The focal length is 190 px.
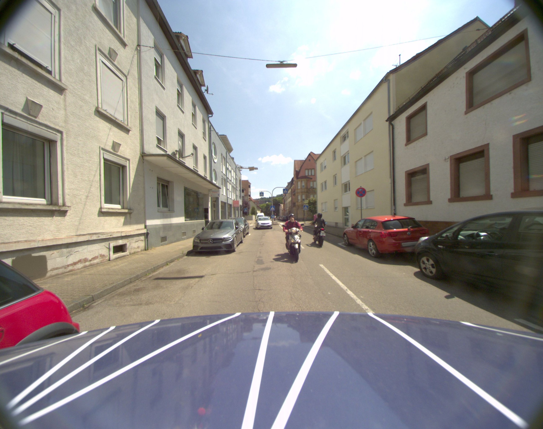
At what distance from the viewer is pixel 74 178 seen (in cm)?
535

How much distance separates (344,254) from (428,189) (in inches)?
195

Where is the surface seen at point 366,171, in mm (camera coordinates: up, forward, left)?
(3465, 14545, -7151)

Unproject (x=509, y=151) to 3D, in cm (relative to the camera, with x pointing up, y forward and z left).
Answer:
(194, 564, -700)

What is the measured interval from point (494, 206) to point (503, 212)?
0.29 metres

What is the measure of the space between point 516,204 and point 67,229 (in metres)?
12.6

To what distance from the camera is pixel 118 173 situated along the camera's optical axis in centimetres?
714

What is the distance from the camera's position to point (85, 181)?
5.70m

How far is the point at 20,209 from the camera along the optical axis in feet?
14.1

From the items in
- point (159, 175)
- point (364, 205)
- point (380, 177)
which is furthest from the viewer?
point (364, 205)

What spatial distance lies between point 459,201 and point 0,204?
515 inches

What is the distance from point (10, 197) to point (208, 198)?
42.5 feet

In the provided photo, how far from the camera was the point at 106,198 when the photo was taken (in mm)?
7193

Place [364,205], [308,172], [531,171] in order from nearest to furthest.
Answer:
[531,171] < [364,205] < [308,172]

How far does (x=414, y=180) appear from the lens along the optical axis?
9.71 metres

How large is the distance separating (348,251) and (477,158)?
5.56 m

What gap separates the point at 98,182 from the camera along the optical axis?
6.11m

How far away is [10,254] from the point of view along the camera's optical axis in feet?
12.9

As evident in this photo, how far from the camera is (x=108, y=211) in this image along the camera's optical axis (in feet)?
21.9

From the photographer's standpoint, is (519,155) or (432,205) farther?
(432,205)

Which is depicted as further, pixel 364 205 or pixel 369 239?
pixel 364 205

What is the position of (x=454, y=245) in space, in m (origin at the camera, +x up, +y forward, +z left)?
(-0.59, 3.86, -3.68)

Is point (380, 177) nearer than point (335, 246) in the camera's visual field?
No
